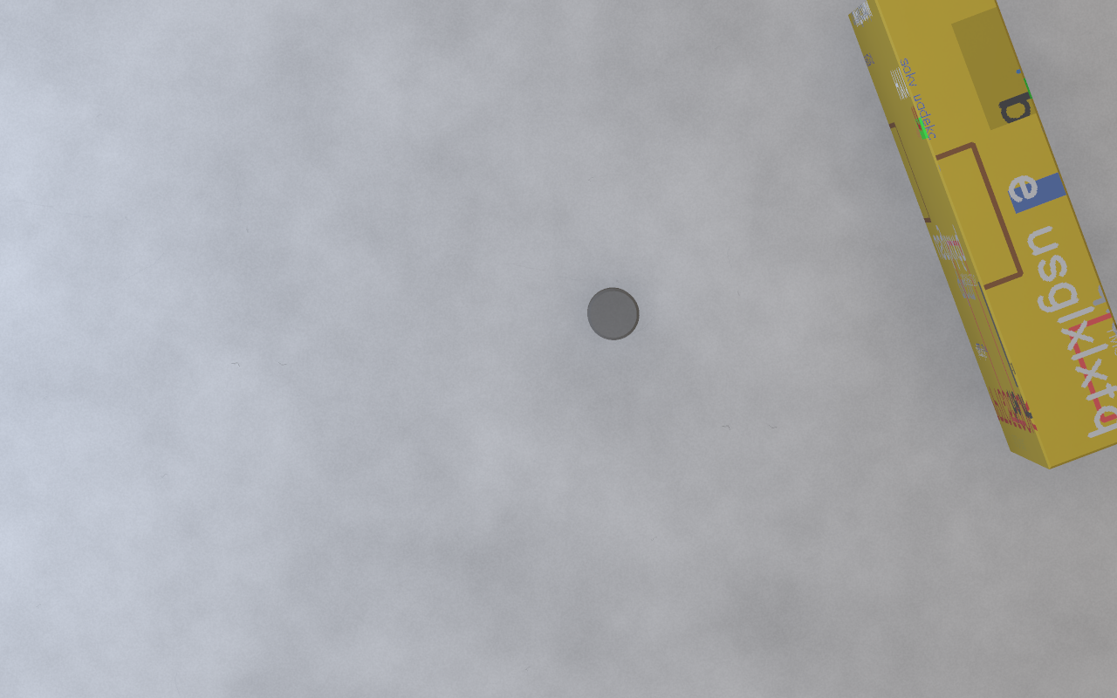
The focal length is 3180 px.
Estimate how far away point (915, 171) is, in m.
1.170
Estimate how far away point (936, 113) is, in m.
1.102
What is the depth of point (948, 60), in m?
1.102
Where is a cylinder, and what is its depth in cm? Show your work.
Position in the image: (613, 313)
Edges: (594, 295), (631, 332)
Size in the image = √((631 − 594)² + (332 − 295)²) = 52 px
Actual size ≈ 1.9 cm
Depth = focal length × actual size ÷ size in the image = 3180 × 1.9 ÷ 52 = 116.2 cm
